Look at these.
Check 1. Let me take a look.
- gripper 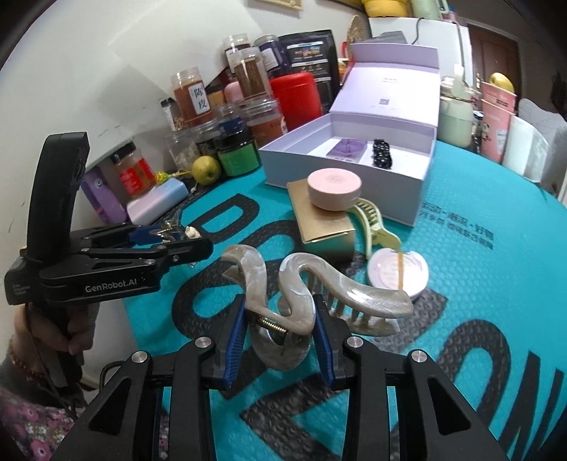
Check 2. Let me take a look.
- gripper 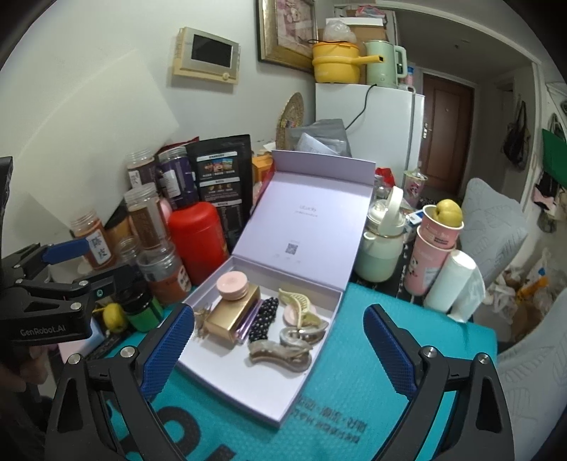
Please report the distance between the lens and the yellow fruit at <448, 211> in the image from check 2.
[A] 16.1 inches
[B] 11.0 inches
[B] 11.0 inches
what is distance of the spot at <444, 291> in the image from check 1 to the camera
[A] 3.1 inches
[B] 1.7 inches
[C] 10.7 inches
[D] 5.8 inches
[D] 5.8 inches
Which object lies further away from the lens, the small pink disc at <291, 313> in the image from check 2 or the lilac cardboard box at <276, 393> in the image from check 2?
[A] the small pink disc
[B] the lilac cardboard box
[A] the small pink disc
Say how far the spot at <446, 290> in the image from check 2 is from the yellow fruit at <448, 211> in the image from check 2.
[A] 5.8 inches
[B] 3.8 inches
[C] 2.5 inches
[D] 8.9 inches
[A] 5.8 inches
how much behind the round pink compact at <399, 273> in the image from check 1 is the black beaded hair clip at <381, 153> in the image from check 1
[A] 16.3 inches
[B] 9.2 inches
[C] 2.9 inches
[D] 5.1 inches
[D] 5.1 inches
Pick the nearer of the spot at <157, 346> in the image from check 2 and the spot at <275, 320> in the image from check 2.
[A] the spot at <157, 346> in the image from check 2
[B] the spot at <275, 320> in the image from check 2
[A] the spot at <157, 346> in the image from check 2
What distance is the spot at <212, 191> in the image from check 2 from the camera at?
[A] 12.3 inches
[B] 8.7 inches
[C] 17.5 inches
[C] 17.5 inches
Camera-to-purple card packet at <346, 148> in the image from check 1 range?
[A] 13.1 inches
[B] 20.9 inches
[A] 13.1 inches
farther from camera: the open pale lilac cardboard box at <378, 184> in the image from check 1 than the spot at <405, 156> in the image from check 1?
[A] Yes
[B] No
[B] No
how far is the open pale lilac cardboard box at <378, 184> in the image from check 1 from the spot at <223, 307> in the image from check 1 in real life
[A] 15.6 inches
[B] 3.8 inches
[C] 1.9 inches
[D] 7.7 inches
[D] 7.7 inches
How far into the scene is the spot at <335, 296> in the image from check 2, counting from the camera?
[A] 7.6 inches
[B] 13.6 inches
[B] 13.6 inches
